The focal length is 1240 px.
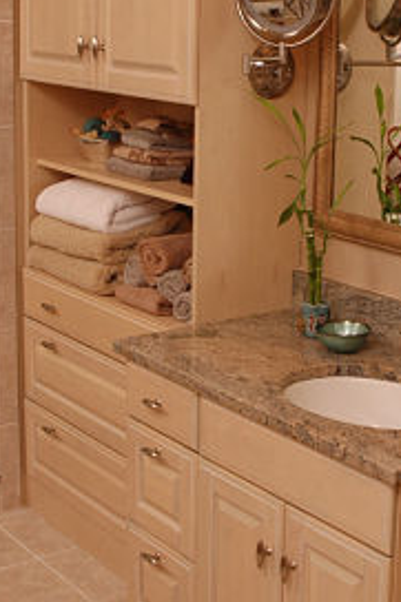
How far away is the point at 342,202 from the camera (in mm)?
3083

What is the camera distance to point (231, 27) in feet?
9.74

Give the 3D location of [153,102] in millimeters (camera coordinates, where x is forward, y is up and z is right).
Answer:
(3693, 595, -140)

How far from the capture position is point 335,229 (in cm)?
310

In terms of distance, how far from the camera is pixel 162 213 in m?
3.56

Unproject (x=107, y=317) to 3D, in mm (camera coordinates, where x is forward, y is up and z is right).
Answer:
(3429, -45, -256)

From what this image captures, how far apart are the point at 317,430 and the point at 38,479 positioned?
5.58ft

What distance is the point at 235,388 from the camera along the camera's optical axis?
105 inches

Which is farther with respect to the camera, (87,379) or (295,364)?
(87,379)

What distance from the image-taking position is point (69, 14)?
11.2ft

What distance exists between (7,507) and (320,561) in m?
1.72

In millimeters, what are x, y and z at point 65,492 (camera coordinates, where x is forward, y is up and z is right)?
(3783, -574, -405)

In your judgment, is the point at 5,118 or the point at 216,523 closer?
the point at 216,523

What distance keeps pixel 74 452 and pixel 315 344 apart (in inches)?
40.6

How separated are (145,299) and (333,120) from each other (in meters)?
0.71

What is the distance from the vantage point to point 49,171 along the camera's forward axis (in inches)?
152

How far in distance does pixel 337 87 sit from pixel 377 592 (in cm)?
127

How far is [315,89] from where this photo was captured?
3.10 metres

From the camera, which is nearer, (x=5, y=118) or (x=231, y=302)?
(x=231, y=302)

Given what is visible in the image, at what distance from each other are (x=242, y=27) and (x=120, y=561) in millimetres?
1542

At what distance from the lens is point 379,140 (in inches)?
116
